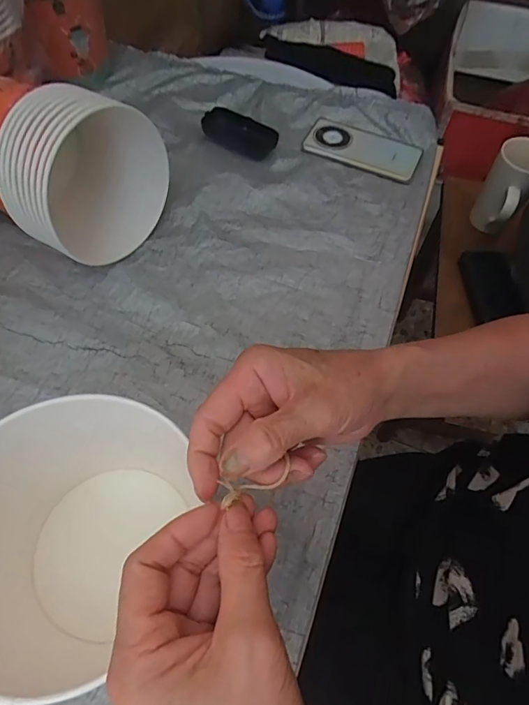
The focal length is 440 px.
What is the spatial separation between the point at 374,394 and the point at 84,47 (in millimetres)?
667

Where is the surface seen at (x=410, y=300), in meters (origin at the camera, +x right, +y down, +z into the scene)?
(0.413, -0.147, 1.249)

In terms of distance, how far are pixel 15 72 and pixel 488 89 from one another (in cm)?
152.1

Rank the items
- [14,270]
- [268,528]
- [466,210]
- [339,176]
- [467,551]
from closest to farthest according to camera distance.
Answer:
[268,528] → [467,551] → [14,270] → [339,176] → [466,210]

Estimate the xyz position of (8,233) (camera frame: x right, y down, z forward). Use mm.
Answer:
(-306, -142, 526)

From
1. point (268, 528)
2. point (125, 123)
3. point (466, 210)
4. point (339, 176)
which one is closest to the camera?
point (268, 528)

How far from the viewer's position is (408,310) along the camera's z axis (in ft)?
4.14

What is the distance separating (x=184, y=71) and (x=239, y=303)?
435 millimetres

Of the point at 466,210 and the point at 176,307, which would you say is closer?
the point at 176,307

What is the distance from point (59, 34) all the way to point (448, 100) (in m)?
0.87

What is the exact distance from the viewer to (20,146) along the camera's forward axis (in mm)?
400

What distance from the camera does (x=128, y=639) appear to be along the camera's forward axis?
7.47 inches

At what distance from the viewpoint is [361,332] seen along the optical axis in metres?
0.48

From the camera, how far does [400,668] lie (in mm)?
354

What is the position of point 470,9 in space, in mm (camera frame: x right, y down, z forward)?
(628, -1045, 1342)

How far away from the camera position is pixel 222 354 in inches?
18.19

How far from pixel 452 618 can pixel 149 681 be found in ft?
0.78

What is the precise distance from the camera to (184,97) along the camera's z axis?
666 millimetres

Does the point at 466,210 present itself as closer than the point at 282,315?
No

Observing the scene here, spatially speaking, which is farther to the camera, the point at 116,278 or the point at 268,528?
the point at 116,278

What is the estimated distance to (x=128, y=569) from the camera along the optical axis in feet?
0.69

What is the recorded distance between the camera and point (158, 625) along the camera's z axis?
0.20 meters

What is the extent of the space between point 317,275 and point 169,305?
0.17 m
